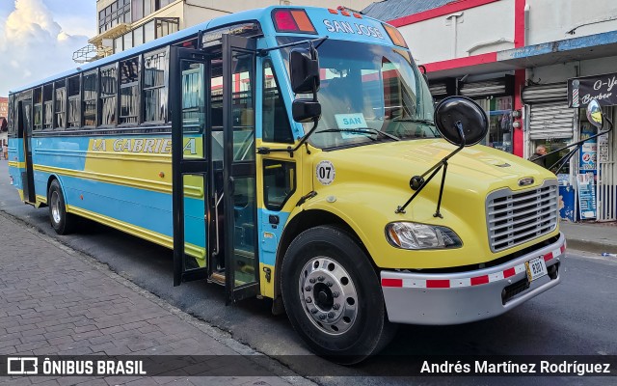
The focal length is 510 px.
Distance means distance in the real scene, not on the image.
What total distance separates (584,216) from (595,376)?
7.65 m

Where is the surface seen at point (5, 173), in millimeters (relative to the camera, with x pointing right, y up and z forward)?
(-16358, 1066, 27688)

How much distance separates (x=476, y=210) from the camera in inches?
131

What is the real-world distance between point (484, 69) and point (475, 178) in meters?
9.22

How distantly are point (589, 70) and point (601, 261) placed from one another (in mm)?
4437

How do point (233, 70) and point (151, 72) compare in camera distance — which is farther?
point (151, 72)

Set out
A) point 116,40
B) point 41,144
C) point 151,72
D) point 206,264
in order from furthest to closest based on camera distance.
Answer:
point 116,40 → point 41,144 → point 151,72 → point 206,264

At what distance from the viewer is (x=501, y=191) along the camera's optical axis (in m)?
3.46

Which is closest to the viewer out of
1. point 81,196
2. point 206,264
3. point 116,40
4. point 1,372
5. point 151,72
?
point 1,372

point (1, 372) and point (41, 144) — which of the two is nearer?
point (1, 372)

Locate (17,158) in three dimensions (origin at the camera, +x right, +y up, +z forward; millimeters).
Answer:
(-6327, 745, 11172)

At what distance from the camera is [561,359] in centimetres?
396

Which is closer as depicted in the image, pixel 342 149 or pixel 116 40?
pixel 342 149

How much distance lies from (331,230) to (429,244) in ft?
2.51

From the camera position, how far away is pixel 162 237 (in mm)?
6094

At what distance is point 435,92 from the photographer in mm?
12883

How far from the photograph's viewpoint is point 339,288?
3.71 m

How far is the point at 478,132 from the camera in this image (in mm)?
3248

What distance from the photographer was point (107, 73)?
7.37 meters

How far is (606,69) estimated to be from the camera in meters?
9.88

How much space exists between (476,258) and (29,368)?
11.1 ft

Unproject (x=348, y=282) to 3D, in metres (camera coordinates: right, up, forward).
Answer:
(0.29, -0.64, 3.68)

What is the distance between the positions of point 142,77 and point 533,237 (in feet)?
16.1
